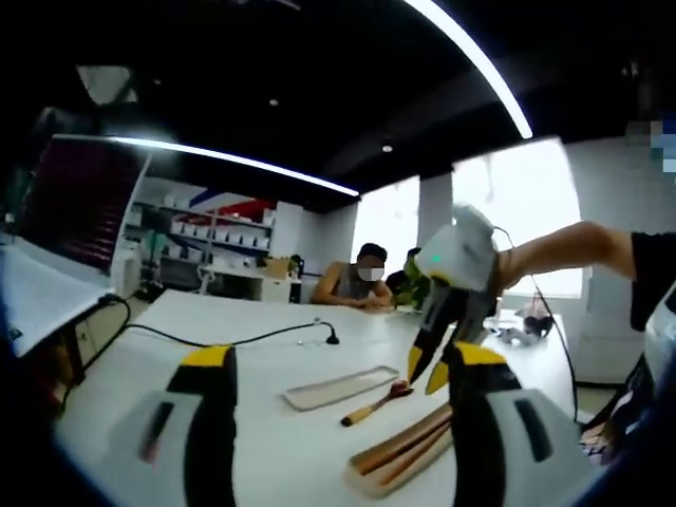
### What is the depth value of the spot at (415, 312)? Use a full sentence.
The spot at (415, 312) has a depth from the camera of 1.3 m.

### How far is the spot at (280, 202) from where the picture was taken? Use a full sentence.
From the look of it, the spot at (280, 202) is 5.3 m from the camera.

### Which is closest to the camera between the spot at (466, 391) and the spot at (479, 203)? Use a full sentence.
Looking at the spot at (466, 391) and the spot at (479, 203), the camera sits closer to the spot at (466, 391).

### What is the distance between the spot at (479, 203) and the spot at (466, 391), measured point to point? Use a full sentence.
The spot at (479, 203) and the spot at (466, 391) are 3.0 m apart.

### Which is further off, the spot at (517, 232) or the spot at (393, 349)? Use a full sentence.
Depth comparison of the spot at (517, 232) and the spot at (393, 349): the farther is the spot at (517, 232).

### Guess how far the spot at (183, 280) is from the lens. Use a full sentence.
The spot at (183, 280) lies at roughly 3.7 m from the camera.

